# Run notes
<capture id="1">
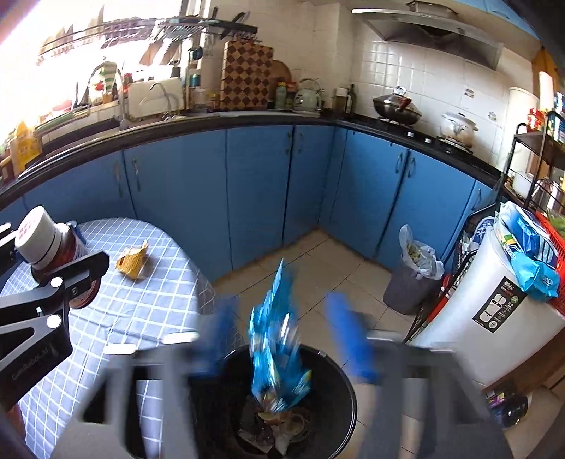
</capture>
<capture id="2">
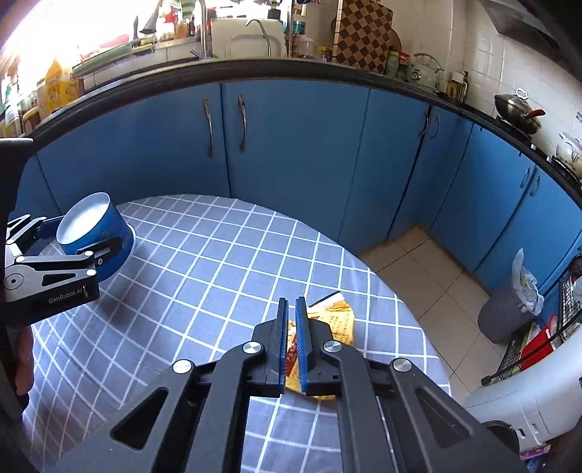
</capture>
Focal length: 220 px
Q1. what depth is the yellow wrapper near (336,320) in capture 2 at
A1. It's roughly 13.6 cm from the lens.

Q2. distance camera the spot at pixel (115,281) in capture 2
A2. 17.7 cm from the camera.

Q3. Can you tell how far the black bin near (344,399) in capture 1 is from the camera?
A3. I'd say 25.5 cm.

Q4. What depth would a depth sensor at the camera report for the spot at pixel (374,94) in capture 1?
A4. Maybe 128.0 cm.

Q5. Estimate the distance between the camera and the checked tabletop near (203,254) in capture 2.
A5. That's 20.9 cm.

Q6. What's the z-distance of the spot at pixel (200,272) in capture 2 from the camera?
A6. Roughly 19.4 cm from the viewpoint.

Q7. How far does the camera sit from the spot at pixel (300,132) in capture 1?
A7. It's about 96.2 cm away.

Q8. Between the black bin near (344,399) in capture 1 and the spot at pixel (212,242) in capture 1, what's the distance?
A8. Straight line: 81.1 cm.

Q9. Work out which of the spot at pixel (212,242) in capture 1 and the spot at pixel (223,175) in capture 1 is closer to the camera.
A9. The spot at pixel (223,175) in capture 1 is in front.

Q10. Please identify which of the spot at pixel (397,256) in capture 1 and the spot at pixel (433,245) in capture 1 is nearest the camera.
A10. That would be the spot at pixel (433,245) in capture 1.

